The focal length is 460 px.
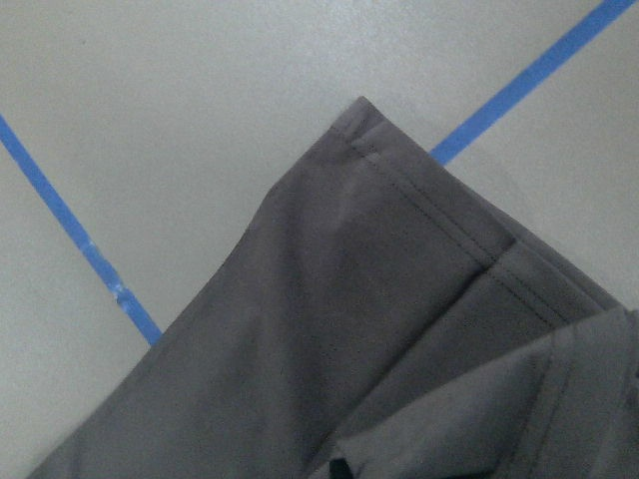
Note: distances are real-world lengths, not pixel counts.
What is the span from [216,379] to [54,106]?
0.602 feet

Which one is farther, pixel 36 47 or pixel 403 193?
pixel 36 47

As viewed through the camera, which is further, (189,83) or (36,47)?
(36,47)

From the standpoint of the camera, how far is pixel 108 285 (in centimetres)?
25.7

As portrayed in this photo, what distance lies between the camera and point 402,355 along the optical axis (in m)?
0.217

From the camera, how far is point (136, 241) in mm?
254

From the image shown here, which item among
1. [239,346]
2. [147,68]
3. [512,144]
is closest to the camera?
[512,144]

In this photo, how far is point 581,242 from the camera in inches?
8.12

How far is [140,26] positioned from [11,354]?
0.668 ft

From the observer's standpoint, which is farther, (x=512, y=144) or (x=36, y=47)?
(x=36, y=47)

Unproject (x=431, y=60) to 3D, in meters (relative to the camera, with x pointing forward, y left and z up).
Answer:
(0.223, -0.054, 0.086)

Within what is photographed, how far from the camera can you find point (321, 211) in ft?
0.750

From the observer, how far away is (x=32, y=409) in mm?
265

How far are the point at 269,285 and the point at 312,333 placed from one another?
0.032m

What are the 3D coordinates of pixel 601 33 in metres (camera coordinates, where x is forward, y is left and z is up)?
(0.207, -0.126, 0.092)

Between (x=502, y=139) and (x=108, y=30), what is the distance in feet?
0.730

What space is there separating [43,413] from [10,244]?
0.328ft

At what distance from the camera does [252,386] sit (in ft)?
0.762

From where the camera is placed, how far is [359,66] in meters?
0.230

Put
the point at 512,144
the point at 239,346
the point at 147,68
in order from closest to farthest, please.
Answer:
the point at 512,144, the point at 239,346, the point at 147,68

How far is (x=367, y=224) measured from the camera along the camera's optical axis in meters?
0.224

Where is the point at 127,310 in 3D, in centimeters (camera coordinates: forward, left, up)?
(25.4, 10.6, -4.0)

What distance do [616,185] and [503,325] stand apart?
0.080m
